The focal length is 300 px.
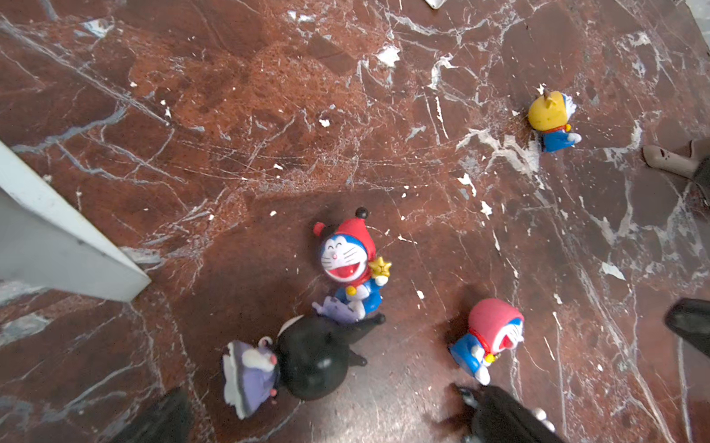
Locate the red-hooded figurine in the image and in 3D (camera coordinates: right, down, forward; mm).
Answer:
[350,256], at (-3, 16, 141)

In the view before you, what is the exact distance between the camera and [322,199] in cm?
17.2

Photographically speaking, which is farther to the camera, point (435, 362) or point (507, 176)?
point (507, 176)

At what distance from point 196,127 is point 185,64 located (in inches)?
1.41

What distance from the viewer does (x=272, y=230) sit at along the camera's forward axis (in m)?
0.156

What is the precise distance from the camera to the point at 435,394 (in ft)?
0.554

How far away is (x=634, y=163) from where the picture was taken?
1.039 feet

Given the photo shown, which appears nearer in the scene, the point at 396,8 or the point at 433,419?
the point at 433,419

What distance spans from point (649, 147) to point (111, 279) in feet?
1.470

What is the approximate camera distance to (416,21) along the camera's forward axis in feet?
0.799

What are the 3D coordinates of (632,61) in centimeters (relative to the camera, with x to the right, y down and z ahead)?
(31.6, -17.0, 37.2)

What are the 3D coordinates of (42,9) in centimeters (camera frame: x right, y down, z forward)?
(-15.2, -9.6, 13.9)

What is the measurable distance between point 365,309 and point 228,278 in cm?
6.9

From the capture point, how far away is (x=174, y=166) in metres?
0.145

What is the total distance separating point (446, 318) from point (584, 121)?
244mm

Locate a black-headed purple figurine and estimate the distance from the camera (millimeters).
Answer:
[303, 365], 112 millimeters

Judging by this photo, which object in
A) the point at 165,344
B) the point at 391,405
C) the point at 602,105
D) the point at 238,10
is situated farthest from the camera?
the point at 602,105

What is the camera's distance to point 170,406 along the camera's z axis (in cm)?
7.9

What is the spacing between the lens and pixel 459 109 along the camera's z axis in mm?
237
